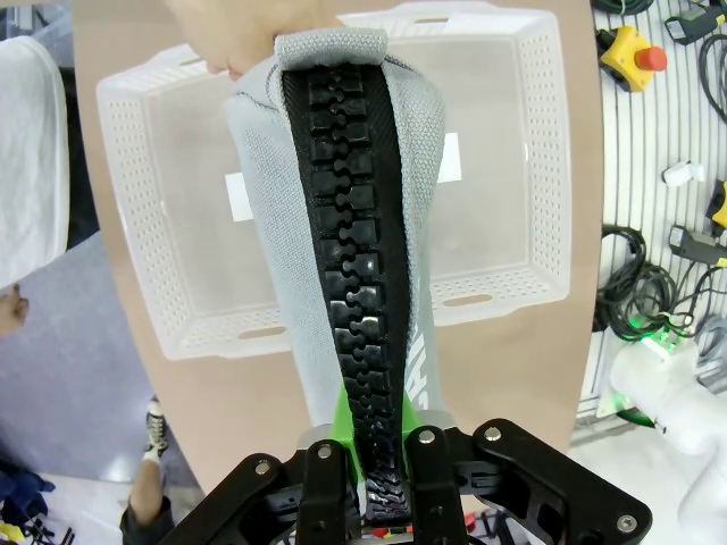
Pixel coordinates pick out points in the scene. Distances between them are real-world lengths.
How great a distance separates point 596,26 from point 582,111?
0.722 feet

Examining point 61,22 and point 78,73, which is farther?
point 61,22

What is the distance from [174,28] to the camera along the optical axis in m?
0.341

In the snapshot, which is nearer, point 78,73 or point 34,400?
point 78,73

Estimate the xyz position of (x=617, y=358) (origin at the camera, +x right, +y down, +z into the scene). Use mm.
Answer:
(474, 149, 668)

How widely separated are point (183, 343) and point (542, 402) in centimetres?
48.0

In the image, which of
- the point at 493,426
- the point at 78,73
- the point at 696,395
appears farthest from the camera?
the point at 696,395

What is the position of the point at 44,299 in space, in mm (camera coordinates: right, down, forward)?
(-1329, 84, 1344)

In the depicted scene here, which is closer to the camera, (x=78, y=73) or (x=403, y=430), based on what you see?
(x=403, y=430)

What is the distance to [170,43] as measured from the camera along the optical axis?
1.137 feet

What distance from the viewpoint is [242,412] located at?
51.1cm

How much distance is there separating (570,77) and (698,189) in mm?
426

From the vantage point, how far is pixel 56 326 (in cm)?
138.8

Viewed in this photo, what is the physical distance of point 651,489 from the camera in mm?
1317

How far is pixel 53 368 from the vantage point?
1.463 m

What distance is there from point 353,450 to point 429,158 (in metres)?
0.083

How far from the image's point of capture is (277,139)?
0.415ft

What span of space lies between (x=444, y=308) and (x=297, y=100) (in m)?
0.333

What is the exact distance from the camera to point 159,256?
39.7 cm

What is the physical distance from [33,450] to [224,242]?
2372 mm

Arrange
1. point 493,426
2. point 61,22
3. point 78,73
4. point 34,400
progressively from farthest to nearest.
point 34,400 > point 61,22 > point 78,73 > point 493,426

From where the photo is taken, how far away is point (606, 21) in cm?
45.9

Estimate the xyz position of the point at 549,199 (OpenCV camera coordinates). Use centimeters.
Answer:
(18.8, -8.2, 38.9)
